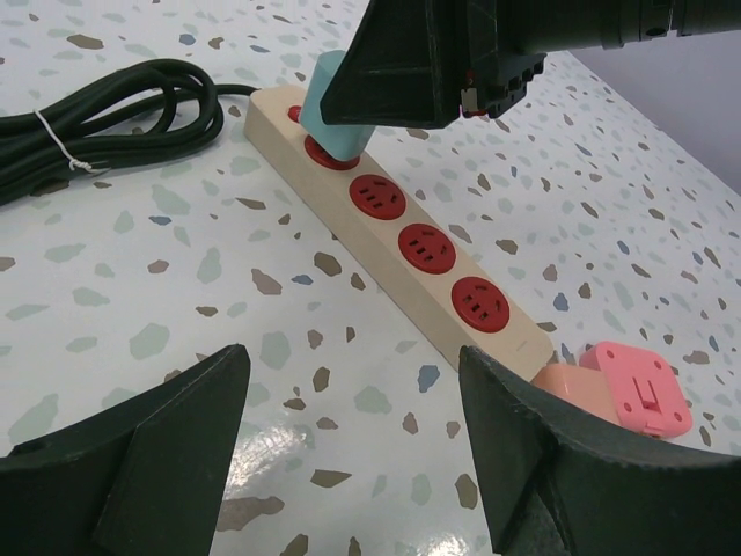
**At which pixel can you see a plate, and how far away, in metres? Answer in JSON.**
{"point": null, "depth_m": null}

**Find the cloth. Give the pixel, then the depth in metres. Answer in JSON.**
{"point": null, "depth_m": null}

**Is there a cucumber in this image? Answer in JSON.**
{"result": false}

